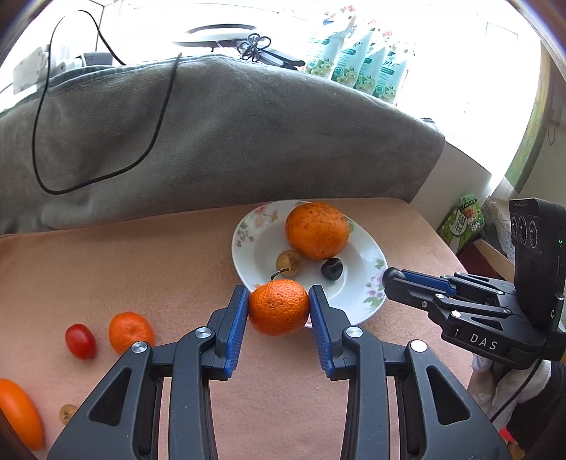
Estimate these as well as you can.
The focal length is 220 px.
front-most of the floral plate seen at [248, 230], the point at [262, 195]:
floral plate seen at [248, 230]
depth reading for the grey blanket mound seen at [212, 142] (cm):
19.2
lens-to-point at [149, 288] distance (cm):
18.5
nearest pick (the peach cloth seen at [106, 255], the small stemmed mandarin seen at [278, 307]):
small stemmed mandarin
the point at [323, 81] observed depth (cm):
20.5
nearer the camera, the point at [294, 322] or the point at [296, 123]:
point at [294, 322]
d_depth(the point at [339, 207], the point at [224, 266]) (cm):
11.1
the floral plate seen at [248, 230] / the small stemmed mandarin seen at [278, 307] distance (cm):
14.3
